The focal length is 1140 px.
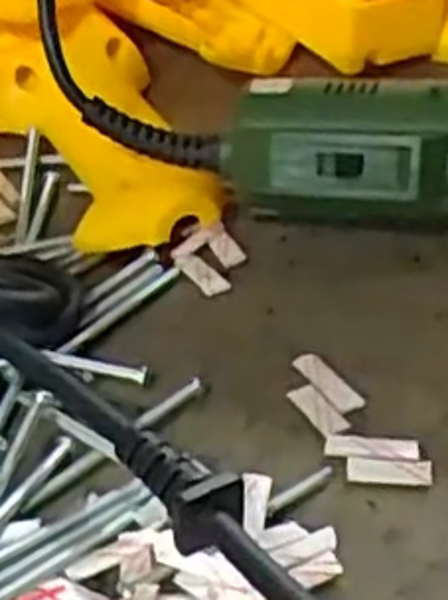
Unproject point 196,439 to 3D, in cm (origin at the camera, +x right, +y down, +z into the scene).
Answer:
(-0.7, 3.7, 30.1)

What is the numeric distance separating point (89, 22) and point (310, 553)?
238 millimetres

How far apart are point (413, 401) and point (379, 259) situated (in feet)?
0.212

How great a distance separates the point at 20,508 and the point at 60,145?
0.158m

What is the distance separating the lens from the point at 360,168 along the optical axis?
1.091 ft

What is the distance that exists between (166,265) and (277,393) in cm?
6.2

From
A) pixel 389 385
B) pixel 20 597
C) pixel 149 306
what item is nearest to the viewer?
pixel 20 597

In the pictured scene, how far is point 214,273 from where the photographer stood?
0.350m

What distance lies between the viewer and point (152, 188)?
1.171ft

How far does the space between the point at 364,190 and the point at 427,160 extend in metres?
0.019

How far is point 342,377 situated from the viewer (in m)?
0.311

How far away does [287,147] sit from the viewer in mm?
338

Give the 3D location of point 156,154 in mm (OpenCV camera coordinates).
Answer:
(-21, -44, 357)

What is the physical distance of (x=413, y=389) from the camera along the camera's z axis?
1.004 ft

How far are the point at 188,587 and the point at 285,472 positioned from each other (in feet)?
0.142

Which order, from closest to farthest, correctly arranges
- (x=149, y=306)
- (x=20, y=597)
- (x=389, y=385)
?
1. (x=20, y=597)
2. (x=389, y=385)
3. (x=149, y=306)

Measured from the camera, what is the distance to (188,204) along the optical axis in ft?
1.159

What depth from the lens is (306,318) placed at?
1.099 feet

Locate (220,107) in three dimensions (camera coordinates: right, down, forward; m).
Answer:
(-0.002, -0.068, 0.427)

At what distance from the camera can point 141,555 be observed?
0.269 meters

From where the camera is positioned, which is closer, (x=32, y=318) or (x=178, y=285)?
(x=32, y=318)

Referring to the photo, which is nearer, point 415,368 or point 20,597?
point 20,597

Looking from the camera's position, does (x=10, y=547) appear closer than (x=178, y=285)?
Yes
